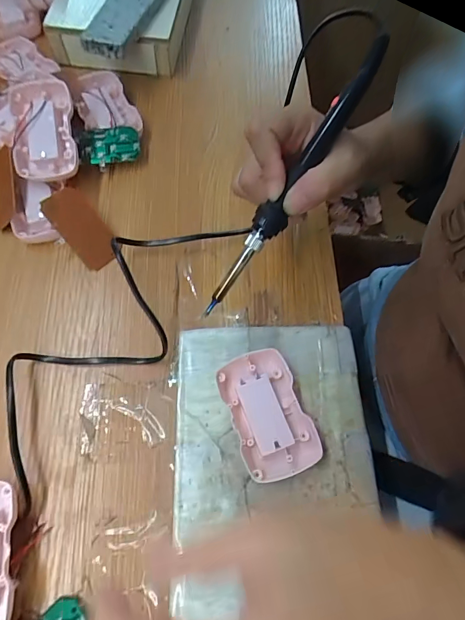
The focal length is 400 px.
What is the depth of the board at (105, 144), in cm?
39.3
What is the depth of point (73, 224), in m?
0.354
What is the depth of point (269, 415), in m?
0.287
